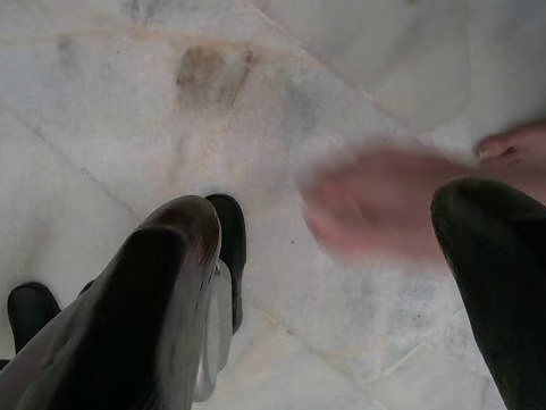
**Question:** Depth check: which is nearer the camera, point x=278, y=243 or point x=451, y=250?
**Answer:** It looks like point x=451, y=250 is nearer.

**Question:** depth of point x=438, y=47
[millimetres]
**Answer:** Close to 623 millimeters.

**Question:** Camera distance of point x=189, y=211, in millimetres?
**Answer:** About 85 millimeters from the camera.

